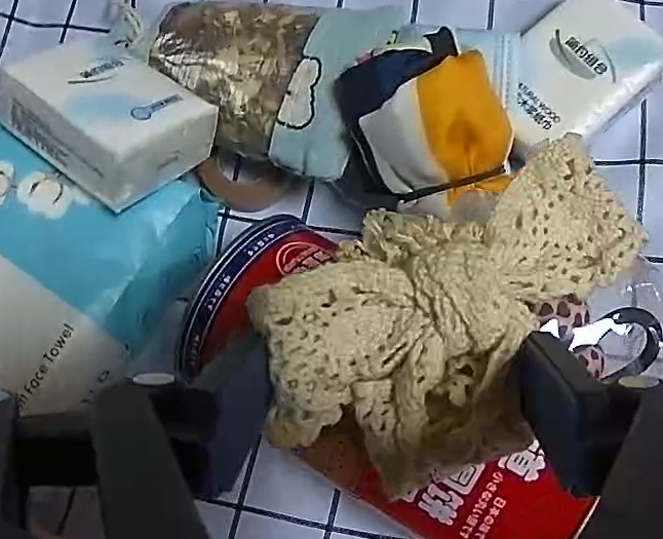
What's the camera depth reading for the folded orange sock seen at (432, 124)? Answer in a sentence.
Along the camera's viewing axis, the folded orange sock seen at (432, 124) is 24.4 centimetres out.
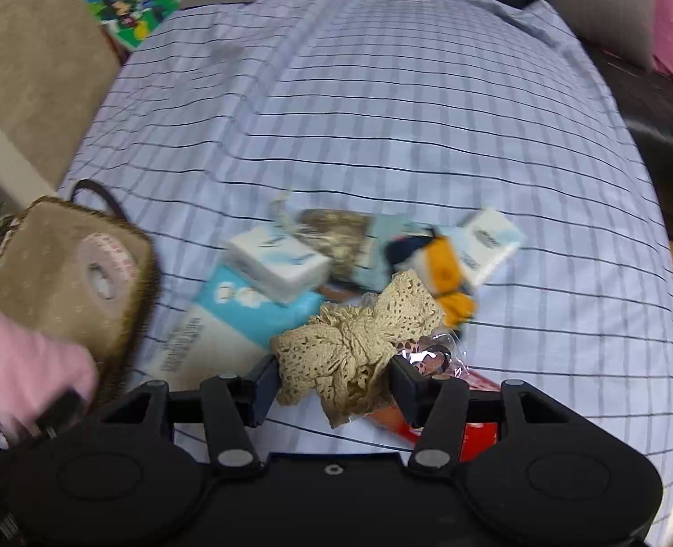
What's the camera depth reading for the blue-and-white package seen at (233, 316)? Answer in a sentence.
Along the camera's viewing axis, the blue-and-white package seen at (233, 316) is 26.2 centimetres out.
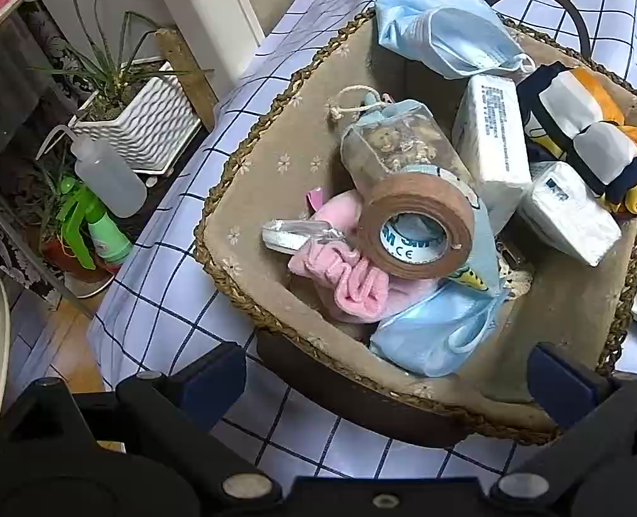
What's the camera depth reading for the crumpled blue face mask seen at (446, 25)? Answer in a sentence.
Along the camera's viewing axis, the crumpled blue face mask seen at (446, 25) is 21.1 centimetres out.
